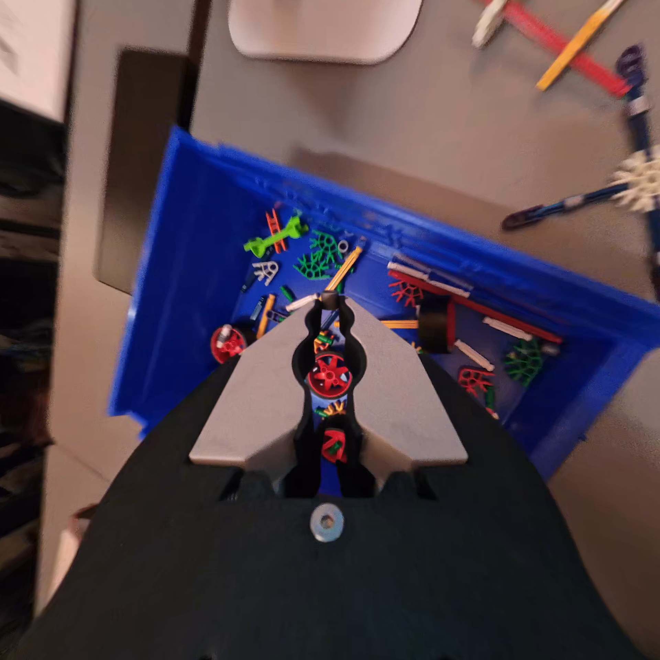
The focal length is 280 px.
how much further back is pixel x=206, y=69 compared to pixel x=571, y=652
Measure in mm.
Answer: 228 mm.
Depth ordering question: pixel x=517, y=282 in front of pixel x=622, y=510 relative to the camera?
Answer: Yes.
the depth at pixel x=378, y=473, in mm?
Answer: 71 mm.
